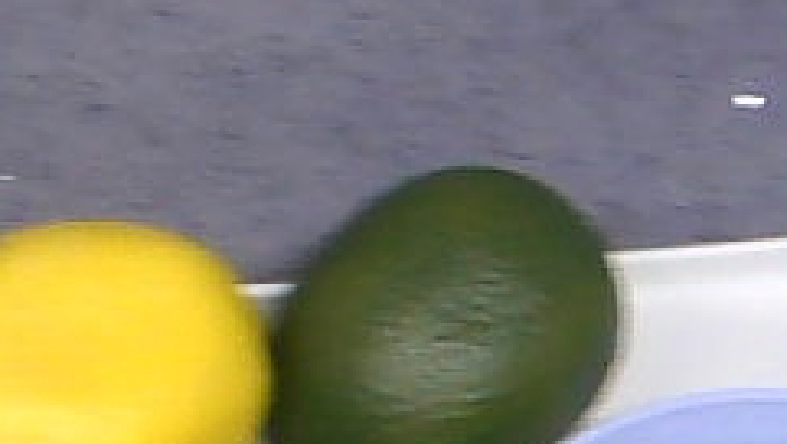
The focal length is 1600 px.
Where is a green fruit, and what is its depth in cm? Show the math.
Position in the image: (449, 328)
Edge pixels: (276, 326), (614, 349)
Apparent size = sqrt((614 - 276)**2 + (349 - 326)**2) = 339 px
Actual size ~ 7.2 cm
Distance = focal length * actual size / apparent size = 1600 * 7.2 / 339 = 34.0 cm
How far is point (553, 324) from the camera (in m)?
0.330
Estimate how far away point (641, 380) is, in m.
0.410
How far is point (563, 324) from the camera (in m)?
0.331
